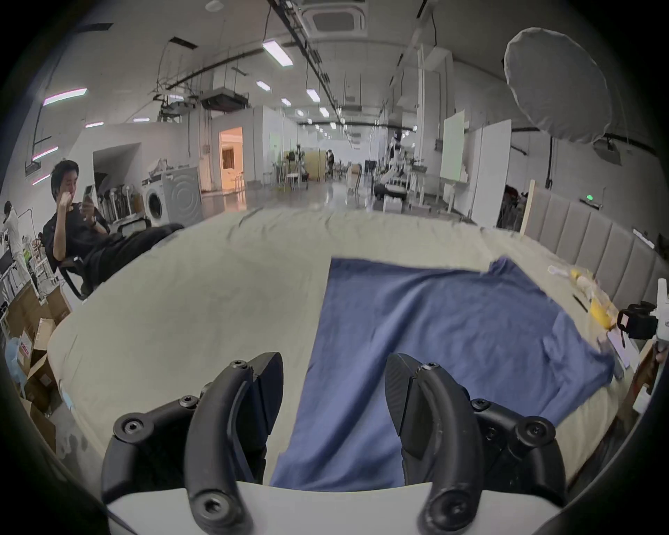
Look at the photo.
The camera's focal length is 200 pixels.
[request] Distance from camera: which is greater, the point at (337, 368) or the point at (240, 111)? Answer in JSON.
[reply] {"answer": "point at (240, 111)"}
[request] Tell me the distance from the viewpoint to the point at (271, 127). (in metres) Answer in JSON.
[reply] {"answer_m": 5.7}
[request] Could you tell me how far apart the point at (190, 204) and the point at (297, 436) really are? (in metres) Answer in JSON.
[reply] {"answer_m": 2.6}
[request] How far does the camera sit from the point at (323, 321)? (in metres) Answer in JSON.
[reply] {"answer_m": 0.3}
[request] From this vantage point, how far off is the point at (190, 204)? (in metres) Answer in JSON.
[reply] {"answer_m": 1.9}
